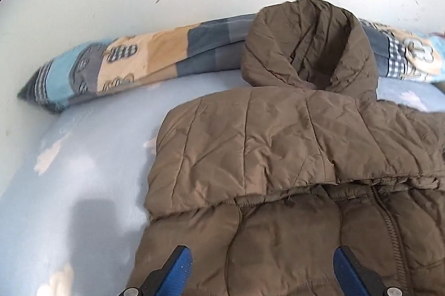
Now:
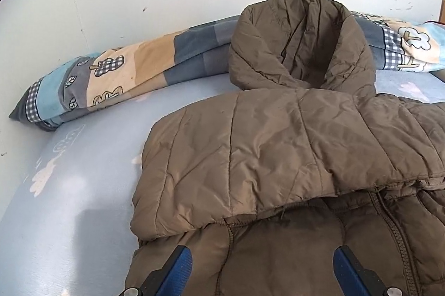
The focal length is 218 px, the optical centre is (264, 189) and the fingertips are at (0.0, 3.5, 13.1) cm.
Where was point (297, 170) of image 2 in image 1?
[304, 158]
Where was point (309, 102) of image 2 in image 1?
[315, 101]
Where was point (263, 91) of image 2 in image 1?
[274, 89]
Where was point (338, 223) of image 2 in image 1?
[337, 208]
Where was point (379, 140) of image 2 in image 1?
[376, 140]
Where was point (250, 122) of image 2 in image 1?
[263, 115]
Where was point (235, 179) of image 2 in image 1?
[249, 163]
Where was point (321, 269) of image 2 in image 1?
[321, 245]
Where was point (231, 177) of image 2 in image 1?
[246, 160]
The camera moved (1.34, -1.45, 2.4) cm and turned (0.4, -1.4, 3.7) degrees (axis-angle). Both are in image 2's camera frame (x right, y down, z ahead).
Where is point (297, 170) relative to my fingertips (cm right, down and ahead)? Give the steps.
Match in image 1: (304, 158)
Lens distortion: too large to triangulate
Depth by eye: about 17.3 cm
Right of the camera = (x - centre x) * depth / focal length = (297 - 264) * 17.3 / 218 = 2.6 cm
Down from the camera = (y - centre y) * depth / focal length = (170 - 189) * 17.3 / 218 = -1.5 cm
Offset = (right, down, depth) - fingertips = (2.6, -1.5, 17.3) - (0.0, 3.5, 13.1) = (2.6, -5.0, 4.2) cm
Between the fingers? no
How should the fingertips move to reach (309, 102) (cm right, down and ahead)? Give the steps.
Match in image 1: (315, 101)
Lens distortion: small
With the camera's turn undone = (315, 101) rotated by (-0.4, 1.4, -3.7) degrees = (315, 99)
Parallax in x = 315 - 309 = 6 px, too small to triangulate
Depth by eye: about 22.8 cm
Right of the camera: about 5.1 cm
Down from the camera: about -9.9 cm
Offset = (right, down, depth) - fingertips = (5.1, -9.9, 22.8) - (0.0, 3.5, 13.1) = (5.1, -13.4, 9.7) cm
Between the fingers? no
